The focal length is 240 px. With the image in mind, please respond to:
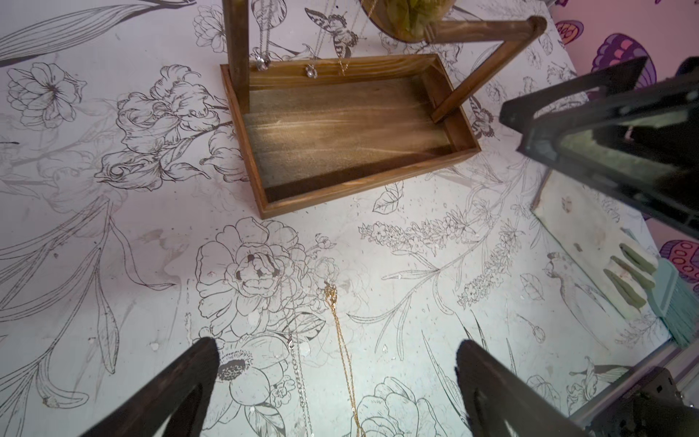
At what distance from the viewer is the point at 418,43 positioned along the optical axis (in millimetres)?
411

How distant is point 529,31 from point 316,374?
376 millimetres

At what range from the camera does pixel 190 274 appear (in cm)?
22.8

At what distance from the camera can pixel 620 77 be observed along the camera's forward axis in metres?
0.162

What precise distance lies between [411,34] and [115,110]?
1.321 ft

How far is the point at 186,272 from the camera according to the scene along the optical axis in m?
0.227

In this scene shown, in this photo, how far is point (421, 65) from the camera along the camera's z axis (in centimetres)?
35.9

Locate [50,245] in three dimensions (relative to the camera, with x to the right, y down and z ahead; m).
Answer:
(-0.236, 0.025, 0.201)

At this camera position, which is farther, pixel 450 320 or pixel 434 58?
pixel 434 58

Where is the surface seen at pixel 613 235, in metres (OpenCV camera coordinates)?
(0.489, 0.035, 0.433)

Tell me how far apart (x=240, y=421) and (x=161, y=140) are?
0.258 meters

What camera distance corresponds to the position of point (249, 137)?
274 mm

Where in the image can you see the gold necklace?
(342, 349)

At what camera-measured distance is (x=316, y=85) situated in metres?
0.318

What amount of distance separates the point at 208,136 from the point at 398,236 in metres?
0.242

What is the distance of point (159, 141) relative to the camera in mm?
247

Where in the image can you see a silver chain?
(301,380)

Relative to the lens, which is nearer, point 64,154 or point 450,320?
point 64,154

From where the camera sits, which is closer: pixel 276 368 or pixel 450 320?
pixel 276 368
